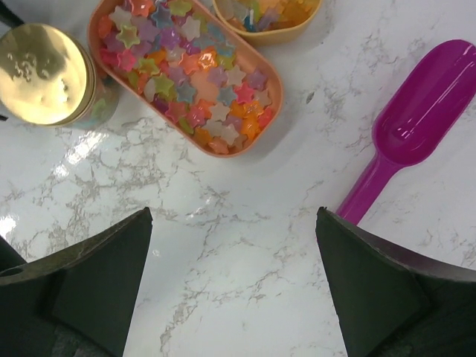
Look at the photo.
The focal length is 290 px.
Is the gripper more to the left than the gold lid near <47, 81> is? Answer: no
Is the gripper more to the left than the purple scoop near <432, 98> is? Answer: yes
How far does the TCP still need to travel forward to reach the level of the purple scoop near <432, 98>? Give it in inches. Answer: 5.9 in from the fingertips.
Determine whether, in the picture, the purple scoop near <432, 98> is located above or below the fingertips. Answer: The purple scoop near <432, 98> appears above the fingertips in the picture.
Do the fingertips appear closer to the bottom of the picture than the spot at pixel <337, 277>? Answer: No.
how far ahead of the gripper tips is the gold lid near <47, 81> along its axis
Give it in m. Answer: 0.140 m or so.
